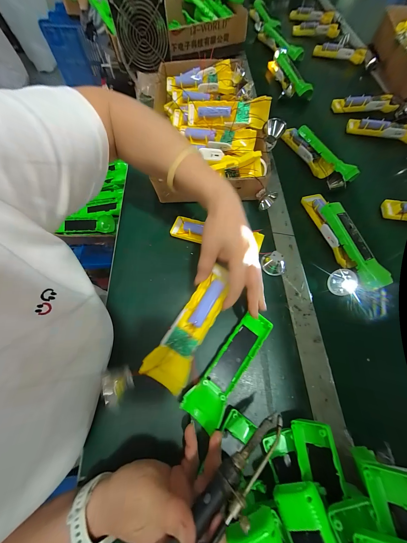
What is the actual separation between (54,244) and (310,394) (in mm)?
368

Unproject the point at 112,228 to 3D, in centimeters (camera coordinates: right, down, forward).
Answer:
(-25.5, -11.9, 54.7)

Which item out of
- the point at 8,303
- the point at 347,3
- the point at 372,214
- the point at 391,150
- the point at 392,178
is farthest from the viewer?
the point at 347,3

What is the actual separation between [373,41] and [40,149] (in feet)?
4.005

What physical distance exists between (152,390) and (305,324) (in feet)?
0.830

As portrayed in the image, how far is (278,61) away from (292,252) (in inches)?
25.13

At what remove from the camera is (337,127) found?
548 millimetres

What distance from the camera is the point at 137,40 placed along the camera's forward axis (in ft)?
1.533

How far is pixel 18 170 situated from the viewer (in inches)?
6.55

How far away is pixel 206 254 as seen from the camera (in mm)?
250

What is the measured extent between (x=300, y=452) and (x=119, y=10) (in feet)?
2.790

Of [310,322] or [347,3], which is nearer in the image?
[310,322]

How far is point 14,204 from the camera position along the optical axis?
16.9 cm

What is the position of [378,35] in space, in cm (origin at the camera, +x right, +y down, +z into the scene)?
(63.9, -86.3, 71.5)

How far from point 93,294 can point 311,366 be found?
0.315 m

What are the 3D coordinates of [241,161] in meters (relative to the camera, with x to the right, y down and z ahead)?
(0.065, -0.186, 0.330)

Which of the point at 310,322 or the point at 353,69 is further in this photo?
the point at 353,69

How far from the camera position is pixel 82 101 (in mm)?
216

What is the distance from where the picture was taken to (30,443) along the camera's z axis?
0.167 m

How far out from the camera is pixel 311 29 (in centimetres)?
72.9

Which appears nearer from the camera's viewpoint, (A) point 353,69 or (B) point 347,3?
(A) point 353,69

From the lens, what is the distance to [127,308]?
313 mm

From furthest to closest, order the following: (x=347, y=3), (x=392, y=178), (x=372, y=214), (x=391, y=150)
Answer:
(x=347, y=3) > (x=392, y=178) > (x=391, y=150) > (x=372, y=214)
